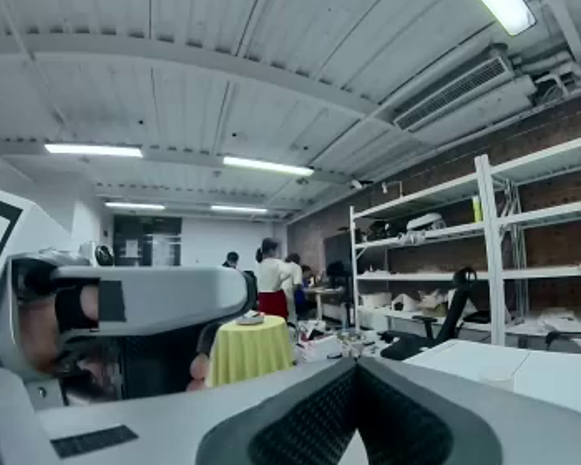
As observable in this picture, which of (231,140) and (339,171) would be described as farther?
(339,171)

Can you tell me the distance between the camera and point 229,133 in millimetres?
3299

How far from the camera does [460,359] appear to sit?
70.6cm

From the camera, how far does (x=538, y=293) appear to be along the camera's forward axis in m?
1.51

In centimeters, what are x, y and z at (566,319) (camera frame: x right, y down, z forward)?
(190.1, 64.8, 103.1)

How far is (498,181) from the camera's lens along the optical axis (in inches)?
71.18

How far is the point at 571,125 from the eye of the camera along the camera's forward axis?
1218mm

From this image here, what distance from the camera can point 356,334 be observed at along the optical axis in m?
3.04

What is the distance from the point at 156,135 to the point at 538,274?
14.511 ft

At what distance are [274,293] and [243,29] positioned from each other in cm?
277.2

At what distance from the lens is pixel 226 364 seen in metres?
1.82

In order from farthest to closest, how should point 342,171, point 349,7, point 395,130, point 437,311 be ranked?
point 342,171 > point 395,130 > point 437,311 > point 349,7

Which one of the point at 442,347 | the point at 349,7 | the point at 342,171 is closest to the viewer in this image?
the point at 442,347

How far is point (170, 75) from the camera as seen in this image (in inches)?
86.03

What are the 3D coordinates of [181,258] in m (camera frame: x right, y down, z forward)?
(-2.814, 0.646, 6.512)

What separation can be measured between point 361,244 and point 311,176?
5.719 feet

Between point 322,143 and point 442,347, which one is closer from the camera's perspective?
point 442,347

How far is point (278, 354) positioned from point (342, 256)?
2.63 meters

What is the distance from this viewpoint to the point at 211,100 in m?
2.60

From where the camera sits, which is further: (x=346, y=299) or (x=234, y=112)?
(x=346, y=299)

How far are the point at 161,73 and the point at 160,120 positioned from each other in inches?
34.32

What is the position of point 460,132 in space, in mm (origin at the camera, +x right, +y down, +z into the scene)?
(1811, -1143, 2219)

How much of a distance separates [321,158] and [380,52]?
2156 millimetres
